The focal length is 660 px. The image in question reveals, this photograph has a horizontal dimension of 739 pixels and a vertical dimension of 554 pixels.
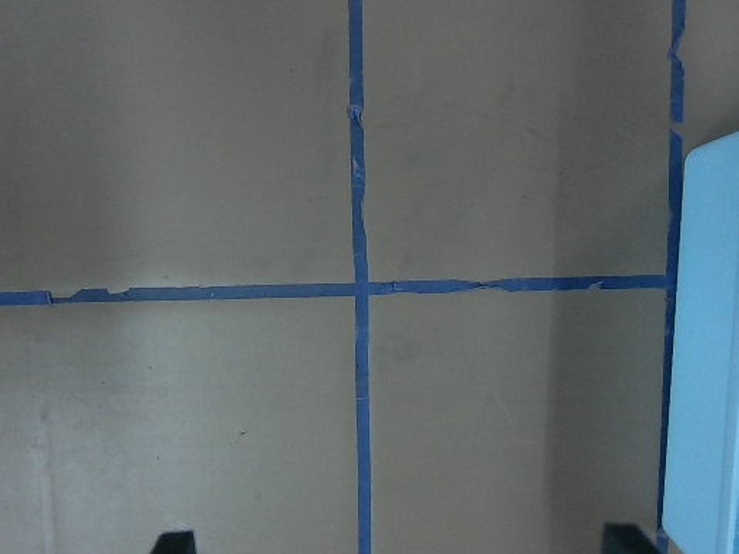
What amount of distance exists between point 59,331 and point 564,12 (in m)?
0.441

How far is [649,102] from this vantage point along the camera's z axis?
1.632 feet

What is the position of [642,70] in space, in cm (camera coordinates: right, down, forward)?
(20.0, -15.1, 49.5)

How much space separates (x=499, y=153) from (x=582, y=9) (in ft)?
0.389

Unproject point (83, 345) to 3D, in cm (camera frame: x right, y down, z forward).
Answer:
(-21.5, 5.2, 49.2)

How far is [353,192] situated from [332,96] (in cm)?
7.1

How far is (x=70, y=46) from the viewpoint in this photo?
1.555 ft

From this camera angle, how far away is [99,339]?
19.37 inches

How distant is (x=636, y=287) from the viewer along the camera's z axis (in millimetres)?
508

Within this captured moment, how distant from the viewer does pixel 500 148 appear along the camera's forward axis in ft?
1.624

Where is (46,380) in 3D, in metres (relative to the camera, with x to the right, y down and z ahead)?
(-0.245, 0.078, 0.492)

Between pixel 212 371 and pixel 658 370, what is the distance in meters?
0.342

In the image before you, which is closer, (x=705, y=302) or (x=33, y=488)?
(x=705, y=302)

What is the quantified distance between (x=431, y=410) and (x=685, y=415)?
18.5 centimetres

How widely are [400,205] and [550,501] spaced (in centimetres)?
26.1

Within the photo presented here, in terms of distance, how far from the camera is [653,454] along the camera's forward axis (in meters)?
0.520

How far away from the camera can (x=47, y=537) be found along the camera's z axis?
0.502 metres

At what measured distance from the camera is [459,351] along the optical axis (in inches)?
19.92

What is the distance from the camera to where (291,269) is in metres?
0.495

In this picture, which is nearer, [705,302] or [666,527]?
[705,302]
